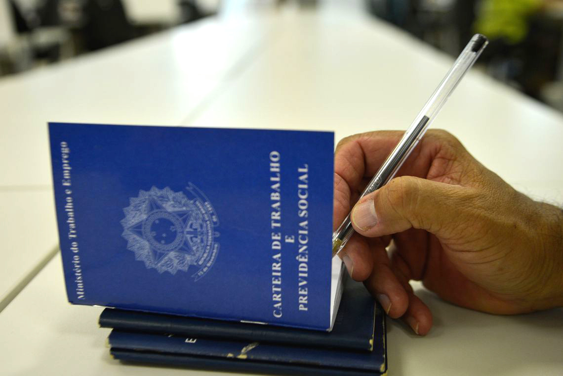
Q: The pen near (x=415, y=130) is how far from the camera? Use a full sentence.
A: The distance between the camera and the pen near (x=415, y=130) comes out to 39.9 cm.
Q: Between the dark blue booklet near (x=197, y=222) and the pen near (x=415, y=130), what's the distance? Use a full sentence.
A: In the real scene, the dark blue booklet near (x=197, y=222) and the pen near (x=415, y=130) are separated by 12.4 cm, point to point.
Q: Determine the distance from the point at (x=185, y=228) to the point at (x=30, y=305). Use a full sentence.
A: Going straight from the point at (x=185, y=228) to the point at (x=30, y=305) covers 13.2 cm.
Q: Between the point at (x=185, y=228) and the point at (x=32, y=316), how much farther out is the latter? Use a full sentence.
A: From the viewpoint, the point at (x=32, y=316) is farther than the point at (x=185, y=228) by approximately 6.8 cm.
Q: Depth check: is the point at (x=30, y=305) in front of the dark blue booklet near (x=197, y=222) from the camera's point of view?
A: no
